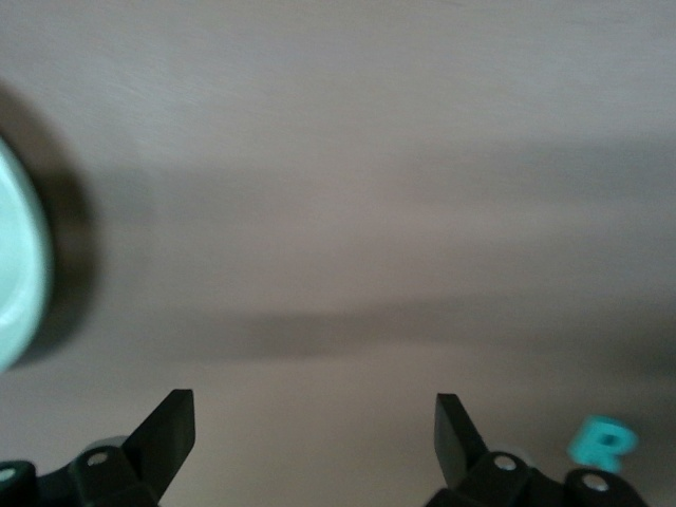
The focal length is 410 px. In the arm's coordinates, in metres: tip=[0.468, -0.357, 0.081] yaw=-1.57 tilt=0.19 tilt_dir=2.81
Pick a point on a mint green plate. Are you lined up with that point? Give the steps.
Mint green plate: pixel (24, 306)
Spot straight below the gripper: (333, 321)
Offset right in the picture: about -0.188 m
Offset up in the picture: about 0.012 m
Picture right, in the arm's axes = (cos(yaw), sin(yaw)) = (cos(-1.57), sin(-1.57)) = (0.001, -1.000)
Picture up, in the arm's axes = (-sin(yaw), cos(yaw)) = (1.000, 0.001)
Move = offset right * picture right + offset up * picture up = -0.188 * (0.001, -1.000) + 0.012 * (1.000, 0.001) = (0.012, 0.188) m
Target = tip + move = (0.468, -0.357) + (0.012, 0.188) = (0.480, -0.169) m
Distance to move = sqrt(0.012^2 + 0.188^2) = 0.188 m
Lined up (within 0.02 m)? 0.188 >= 0.02, so no
